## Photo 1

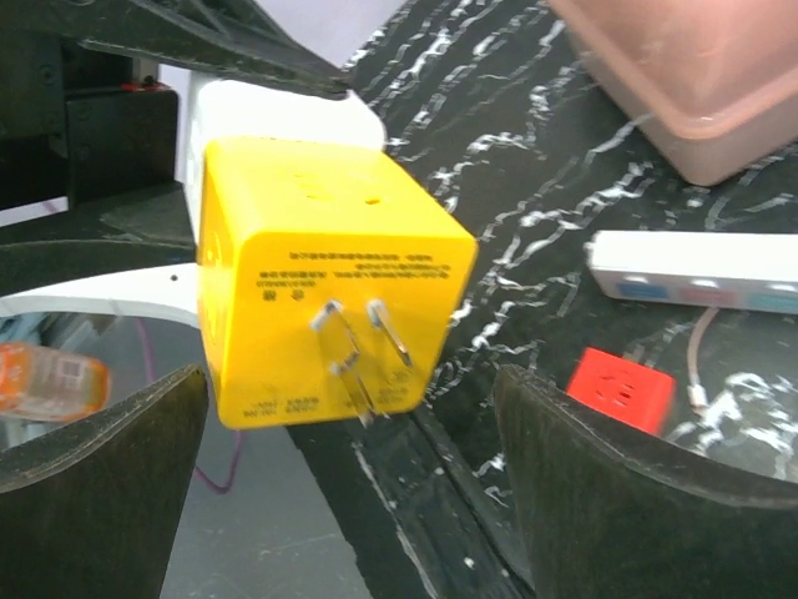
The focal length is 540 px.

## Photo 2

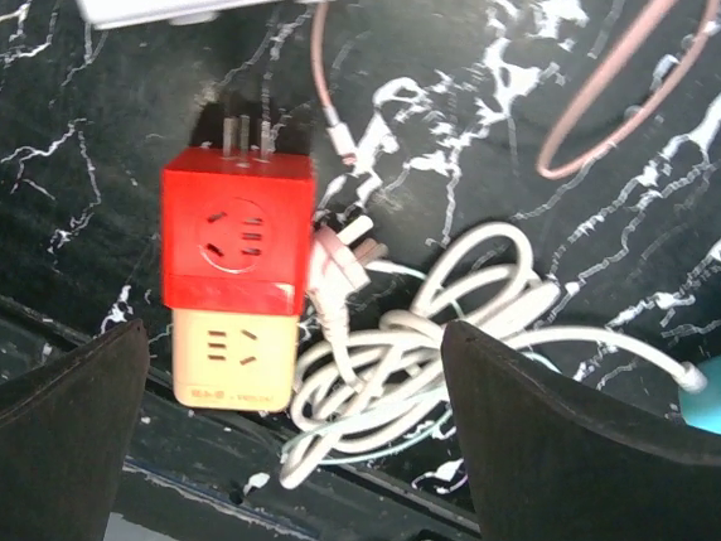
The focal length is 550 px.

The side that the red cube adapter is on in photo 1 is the right.
